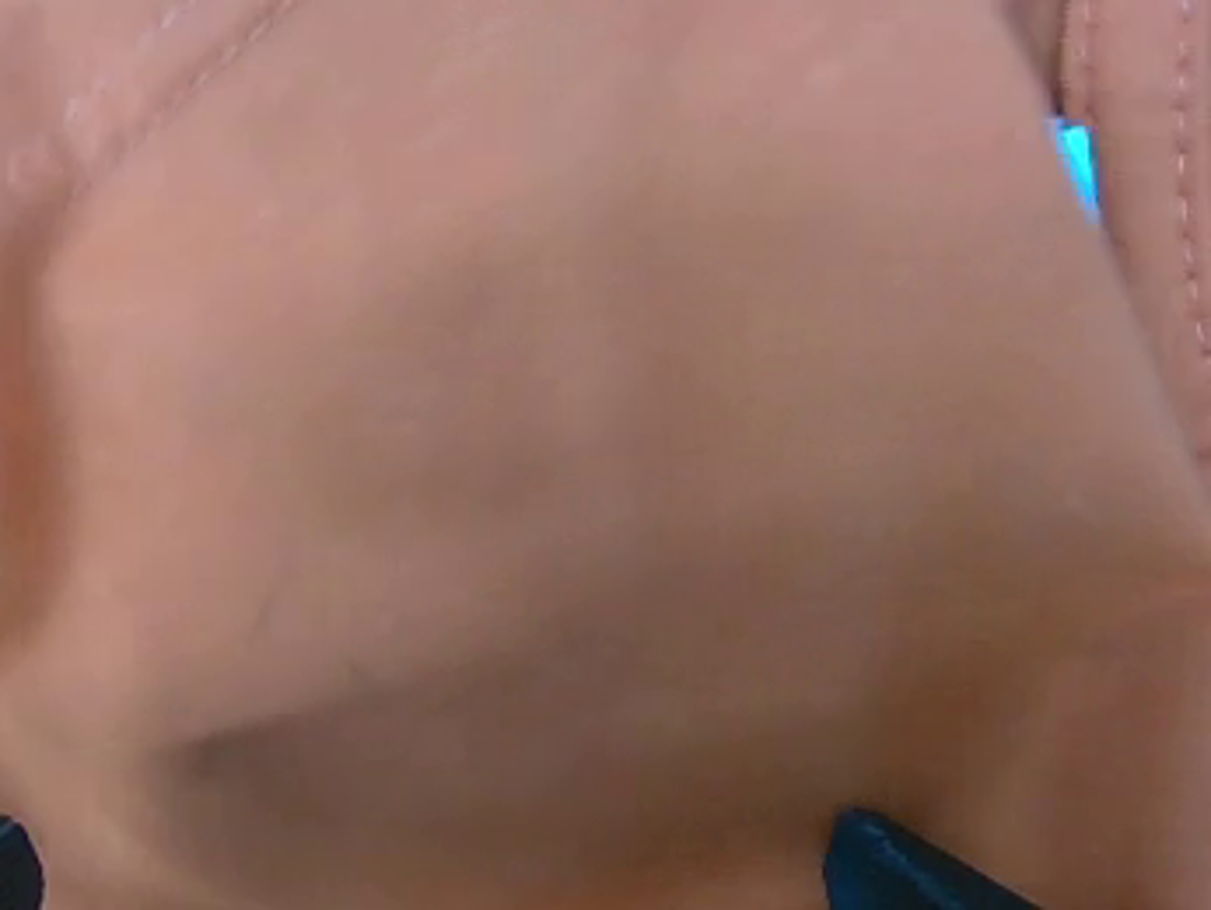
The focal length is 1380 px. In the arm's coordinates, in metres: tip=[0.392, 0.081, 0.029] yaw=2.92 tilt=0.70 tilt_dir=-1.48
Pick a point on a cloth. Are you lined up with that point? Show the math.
Cloth: pixel (316, 393)
Spot straight below the gripper: (442, 824)
Offset right in the image: about -0.013 m
Offset up in the image: about 0.048 m
Image right, in the arm's axes = (cos(yaw), sin(yaw)) = (cos(2.92), sin(2.92)) = (-0.976, 0.220)
Image up, in the arm's axes = (-sin(yaw), cos(yaw)) = (-0.220, -0.976)
Move = offset right * image right + offset up * image up = -0.013 * (-0.976, 0.220) + 0.048 * (-0.220, -0.976) = (0.002, -0.050) m
Goal = tip + move = (0.392, 0.081) + (0.002, -0.050) = (0.394, 0.031) m
Length of the move = sqrt(0.002^2 + (-0.050)^2) = 0.050 m
Lined up (within 0.02 m)? 0.050 >= 0.02, so no
